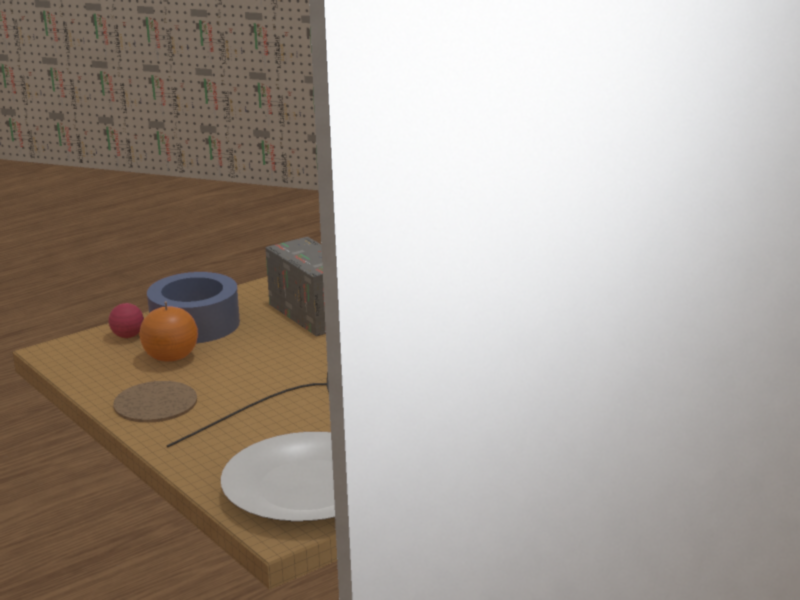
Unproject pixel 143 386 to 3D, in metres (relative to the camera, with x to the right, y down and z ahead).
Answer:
(-0.291, 0.098, 1.658)

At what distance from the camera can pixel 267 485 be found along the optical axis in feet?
4.77

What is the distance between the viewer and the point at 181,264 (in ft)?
14.52

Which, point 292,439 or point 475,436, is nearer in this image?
point 475,436

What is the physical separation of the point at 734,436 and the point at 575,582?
22.6 cm

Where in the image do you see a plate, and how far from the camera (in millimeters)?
(284, 477), 1466 millimeters

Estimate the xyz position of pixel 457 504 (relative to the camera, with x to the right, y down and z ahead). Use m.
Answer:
(0.049, 0.173, 1.235)

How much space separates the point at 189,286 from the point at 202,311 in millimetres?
93

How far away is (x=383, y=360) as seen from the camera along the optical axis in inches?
44.61

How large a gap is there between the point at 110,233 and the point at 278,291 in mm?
2957

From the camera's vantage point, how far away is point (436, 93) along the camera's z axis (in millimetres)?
1082

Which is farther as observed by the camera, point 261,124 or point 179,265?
point 261,124

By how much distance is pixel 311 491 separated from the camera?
4.725ft

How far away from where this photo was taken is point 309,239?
1.85 metres

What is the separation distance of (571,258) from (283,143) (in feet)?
12.57

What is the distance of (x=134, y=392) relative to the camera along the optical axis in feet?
5.40

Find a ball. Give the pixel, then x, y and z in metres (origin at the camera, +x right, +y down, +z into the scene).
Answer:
[125, 320], at (-0.330, 0.025, 1.761)

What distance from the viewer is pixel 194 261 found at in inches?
175.00

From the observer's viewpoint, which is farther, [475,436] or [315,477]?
[315,477]
